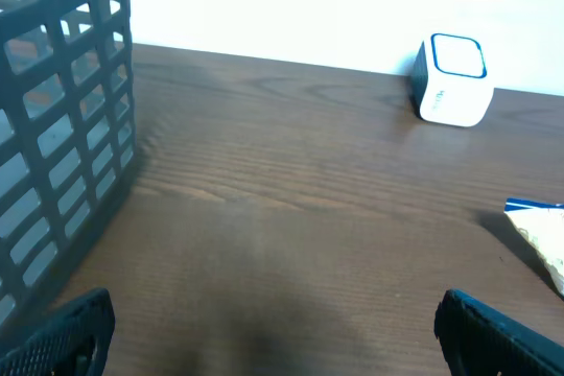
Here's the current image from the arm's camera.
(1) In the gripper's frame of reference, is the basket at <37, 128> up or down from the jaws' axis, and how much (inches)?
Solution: up: 1.1
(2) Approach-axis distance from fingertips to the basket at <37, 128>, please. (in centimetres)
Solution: 8.7
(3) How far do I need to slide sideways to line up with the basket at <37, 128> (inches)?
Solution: left: 4.5
